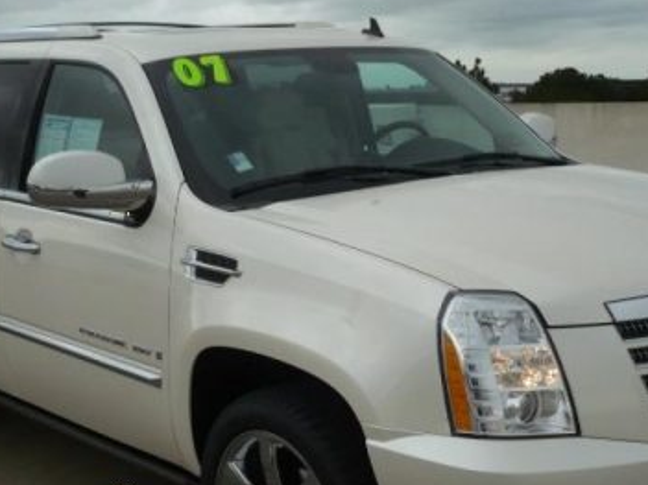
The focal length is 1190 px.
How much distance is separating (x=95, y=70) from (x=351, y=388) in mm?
1863

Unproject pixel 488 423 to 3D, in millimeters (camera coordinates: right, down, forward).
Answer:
(386, 425, 2779)

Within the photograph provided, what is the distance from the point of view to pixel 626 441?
9.16ft

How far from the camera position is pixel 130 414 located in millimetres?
3913

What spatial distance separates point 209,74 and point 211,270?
900 millimetres

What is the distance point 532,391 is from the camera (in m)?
2.79

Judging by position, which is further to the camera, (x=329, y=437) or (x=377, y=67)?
(x=377, y=67)

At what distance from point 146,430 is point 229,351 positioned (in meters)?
0.60

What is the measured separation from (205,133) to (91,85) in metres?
0.65

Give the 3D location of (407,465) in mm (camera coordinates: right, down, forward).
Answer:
(199, 534, 2823)

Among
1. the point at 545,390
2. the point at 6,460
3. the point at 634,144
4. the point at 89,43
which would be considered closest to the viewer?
the point at 545,390

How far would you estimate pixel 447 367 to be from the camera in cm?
280

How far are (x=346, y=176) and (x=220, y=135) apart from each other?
0.43 meters

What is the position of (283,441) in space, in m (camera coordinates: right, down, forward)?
(-0.11, 0.54, 3.19)

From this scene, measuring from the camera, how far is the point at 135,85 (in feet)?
13.1

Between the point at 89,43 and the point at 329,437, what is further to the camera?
the point at 89,43

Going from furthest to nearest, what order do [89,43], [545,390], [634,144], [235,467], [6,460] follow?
[634,144] > [6,460] > [89,43] > [235,467] > [545,390]

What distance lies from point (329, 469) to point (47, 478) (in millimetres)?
2376

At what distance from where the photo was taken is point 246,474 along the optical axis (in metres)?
3.43

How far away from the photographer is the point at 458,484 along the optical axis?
8.99ft

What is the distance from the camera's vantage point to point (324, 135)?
401 cm

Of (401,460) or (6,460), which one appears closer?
(401,460)

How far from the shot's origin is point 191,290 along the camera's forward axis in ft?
11.6
